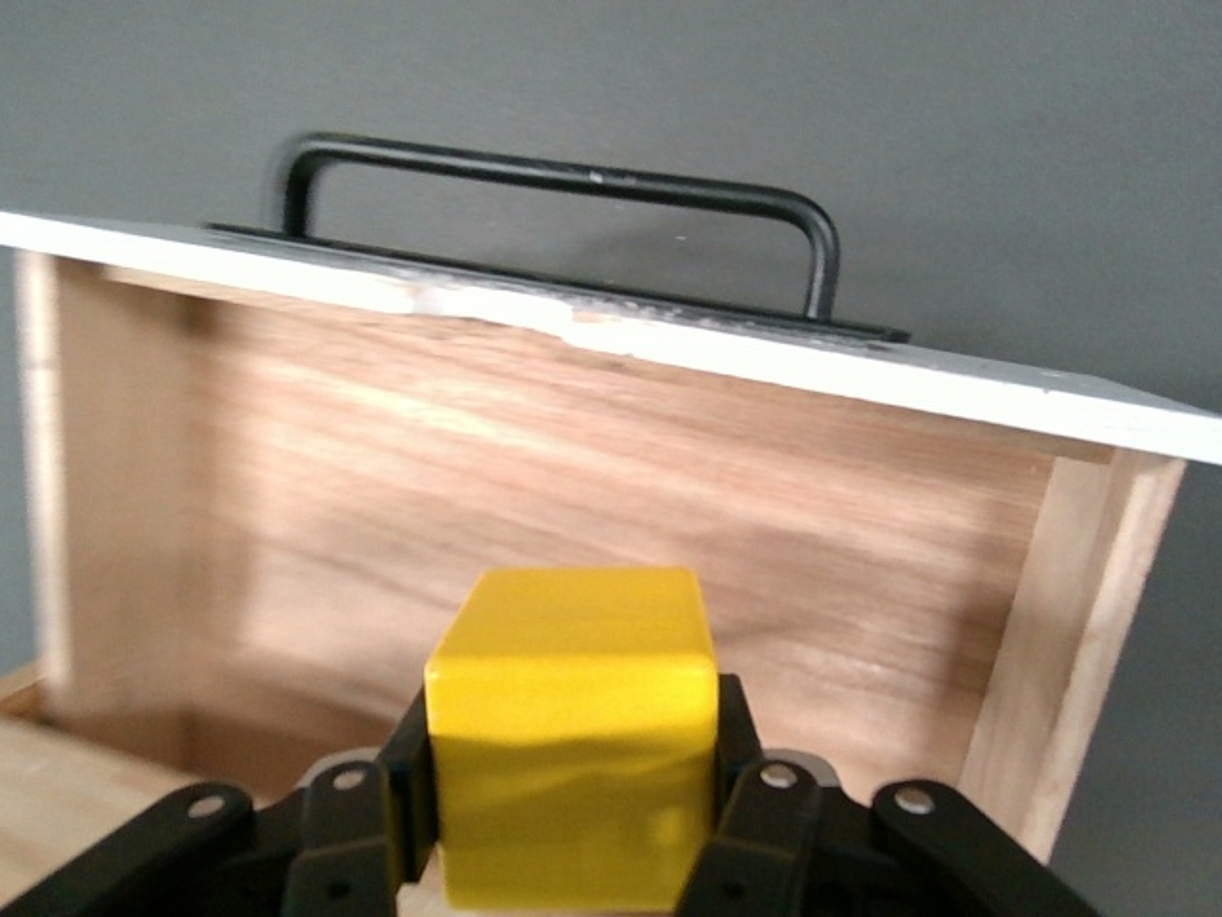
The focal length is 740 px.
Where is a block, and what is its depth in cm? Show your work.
Position in the image: (575, 734)
Edges: (430, 738), (716, 738)
Apparent size = 716 - 430 = 286 px
True size ~ 4.9 cm
Distance from the camera = focal length * true size / apparent size = 740 * 4.9 / 286 = 12.7 cm
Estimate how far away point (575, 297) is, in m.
0.193
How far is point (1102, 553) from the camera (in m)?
0.173
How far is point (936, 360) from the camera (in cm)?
17.9
